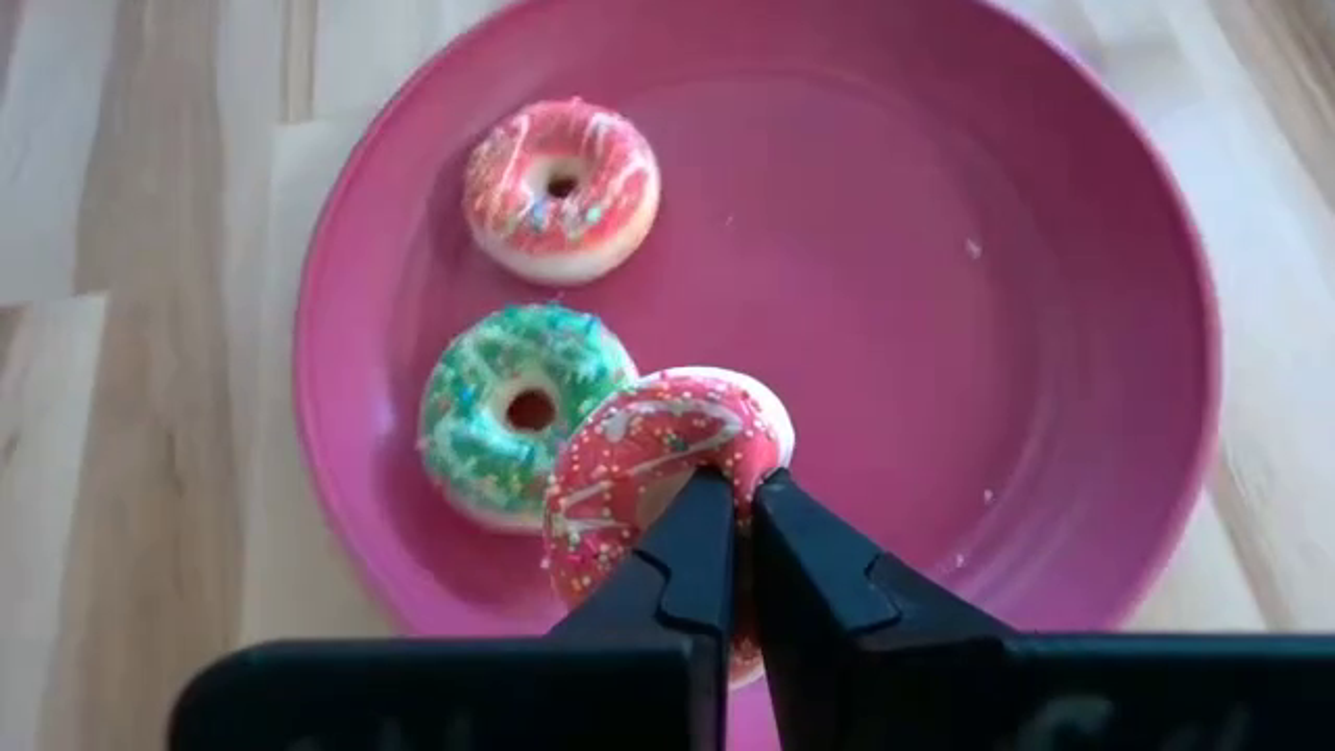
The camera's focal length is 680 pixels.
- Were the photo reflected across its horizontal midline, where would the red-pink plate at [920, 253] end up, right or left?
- Right.
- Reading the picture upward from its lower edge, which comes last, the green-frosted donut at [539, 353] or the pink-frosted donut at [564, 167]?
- The pink-frosted donut.
